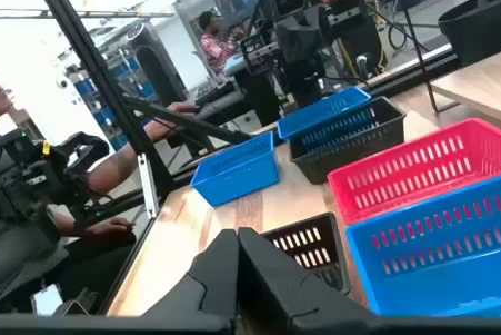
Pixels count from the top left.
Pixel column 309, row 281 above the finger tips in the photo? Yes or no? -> no
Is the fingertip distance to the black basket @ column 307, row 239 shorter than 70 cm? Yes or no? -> yes
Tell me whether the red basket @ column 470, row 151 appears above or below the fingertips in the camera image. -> above
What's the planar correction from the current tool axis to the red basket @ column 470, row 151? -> right by 26.1 cm, down by 4.2 cm
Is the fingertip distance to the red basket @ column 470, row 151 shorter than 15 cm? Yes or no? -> no
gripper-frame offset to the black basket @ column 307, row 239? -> right by 9.7 cm, down by 12.5 cm, forward by 22.1 cm
